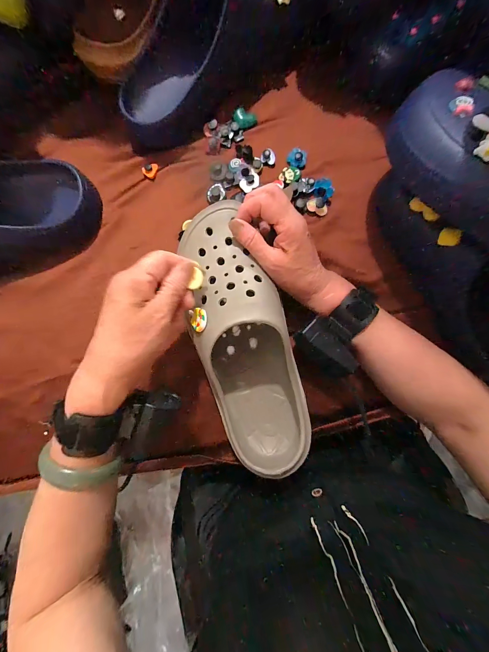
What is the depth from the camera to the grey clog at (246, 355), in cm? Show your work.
Edges: (206, 207), (283, 478)
Actual size across the line of sight ~ 29.6 cm
Size in pixels = sqrt((283 - 206)**2 + (478 - 207)**2) = 282 px
Focal length ~ 270 px
Distance = focal length * actual size / size in pixels = 270 * 29.6 / 282 = 28.3 cm
